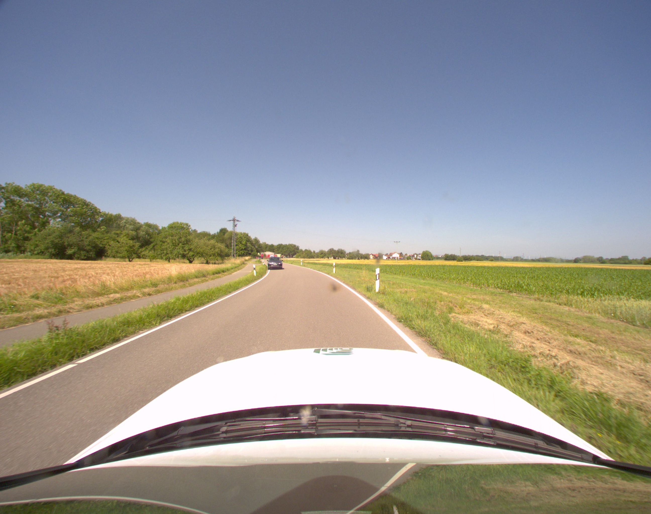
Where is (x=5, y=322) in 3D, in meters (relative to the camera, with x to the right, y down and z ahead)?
(-8.61, 1.74, 6.47)

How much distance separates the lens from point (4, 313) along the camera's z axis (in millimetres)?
7286

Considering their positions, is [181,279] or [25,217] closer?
[181,279]

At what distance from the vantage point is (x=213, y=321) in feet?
19.8

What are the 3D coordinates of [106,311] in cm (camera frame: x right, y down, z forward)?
(-756, 187, 825)

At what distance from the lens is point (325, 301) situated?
8.27 meters

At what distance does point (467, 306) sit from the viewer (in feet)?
30.3

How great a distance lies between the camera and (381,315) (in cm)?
619

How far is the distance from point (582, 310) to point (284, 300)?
11875 millimetres

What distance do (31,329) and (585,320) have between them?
16.4 m

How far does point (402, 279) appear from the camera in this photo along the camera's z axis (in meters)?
24.3

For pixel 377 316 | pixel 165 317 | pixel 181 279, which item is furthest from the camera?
pixel 181 279

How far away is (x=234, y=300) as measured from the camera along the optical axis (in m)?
9.26

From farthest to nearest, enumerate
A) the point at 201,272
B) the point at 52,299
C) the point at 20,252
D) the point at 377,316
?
the point at 20,252, the point at 201,272, the point at 52,299, the point at 377,316

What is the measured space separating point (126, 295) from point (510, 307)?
16.6 meters

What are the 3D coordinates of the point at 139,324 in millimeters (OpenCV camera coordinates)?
(-4598, 1634, 5860)

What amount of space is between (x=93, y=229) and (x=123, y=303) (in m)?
77.3

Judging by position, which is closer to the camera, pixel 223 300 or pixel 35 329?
pixel 35 329

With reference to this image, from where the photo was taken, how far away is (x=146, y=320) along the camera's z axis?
6117 mm

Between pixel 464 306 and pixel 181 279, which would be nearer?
pixel 464 306

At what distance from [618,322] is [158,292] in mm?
18833

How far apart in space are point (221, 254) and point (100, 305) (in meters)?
42.9

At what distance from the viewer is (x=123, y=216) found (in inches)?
2965
